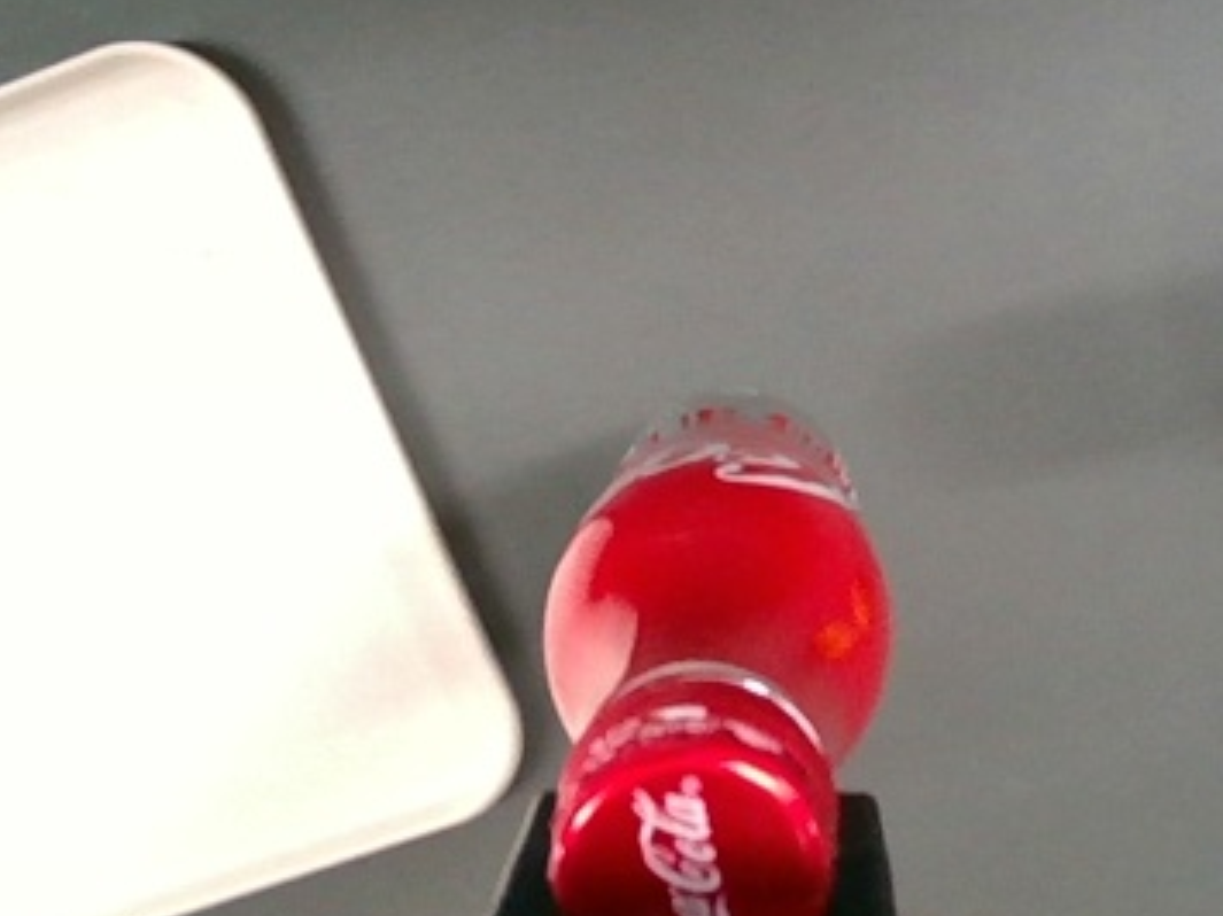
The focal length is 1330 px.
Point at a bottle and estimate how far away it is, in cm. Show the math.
Position in the image: (714, 611)
Opposite edges: (556, 697), (876, 697)
Size in the image = 876 - 556 = 320 px
Physical size ≈ 4.4 cm
Distance = focal length × physical size / size in the image = 1330 × 4.4 / 320 = 18.3 cm
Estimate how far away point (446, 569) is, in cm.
42.5
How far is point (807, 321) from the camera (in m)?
0.413
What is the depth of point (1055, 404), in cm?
42.1
